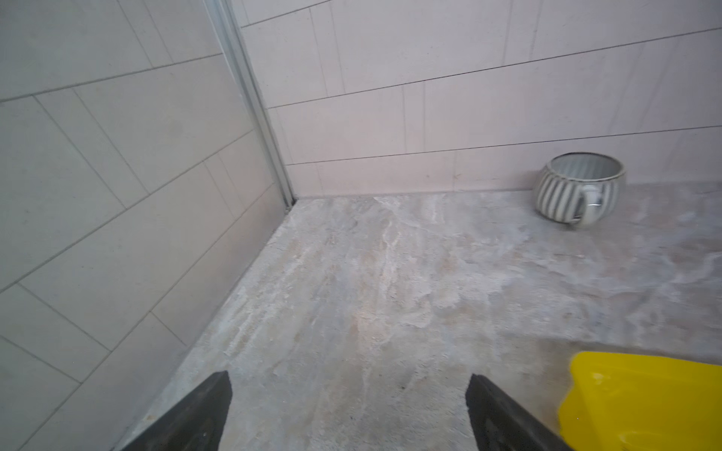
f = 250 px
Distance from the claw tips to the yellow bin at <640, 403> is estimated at 9 inches.
